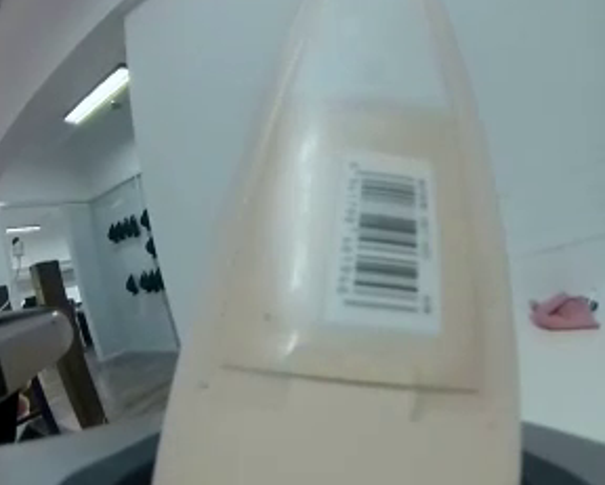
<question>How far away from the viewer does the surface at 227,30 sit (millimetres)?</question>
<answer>908 millimetres</answer>
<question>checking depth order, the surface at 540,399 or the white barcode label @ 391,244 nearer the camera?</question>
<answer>the white barcode label @ 391,244</answer>
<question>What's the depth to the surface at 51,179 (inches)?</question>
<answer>153.0 inches</answer>
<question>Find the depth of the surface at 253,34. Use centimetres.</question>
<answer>87.4 centimetres</answer>
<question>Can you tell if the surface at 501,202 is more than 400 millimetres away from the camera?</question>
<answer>yes</answer>
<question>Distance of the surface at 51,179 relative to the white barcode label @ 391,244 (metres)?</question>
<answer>5.340 metres</answer>
